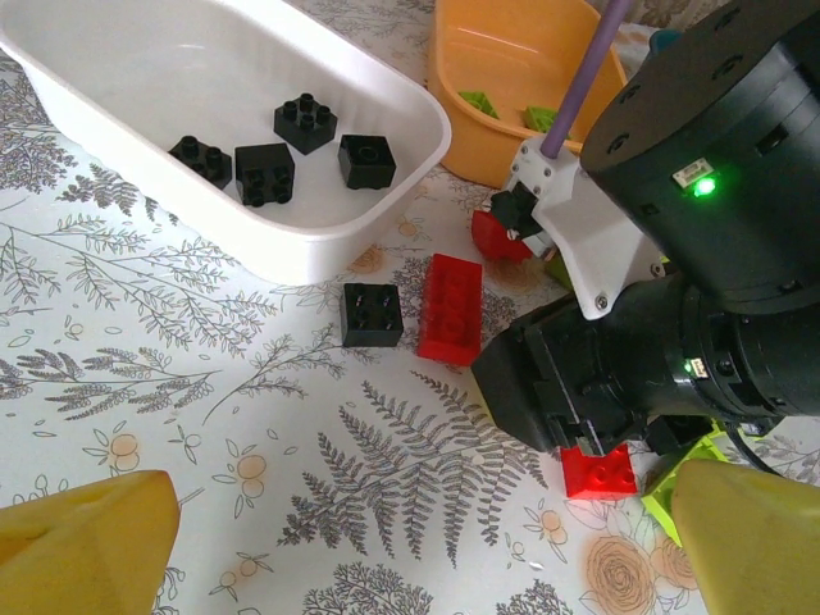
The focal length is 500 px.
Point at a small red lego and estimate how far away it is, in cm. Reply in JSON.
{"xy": [598, 473], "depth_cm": 26.0}
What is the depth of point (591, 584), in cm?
24.9
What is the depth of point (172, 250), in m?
0.287
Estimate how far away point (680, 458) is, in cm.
29.2
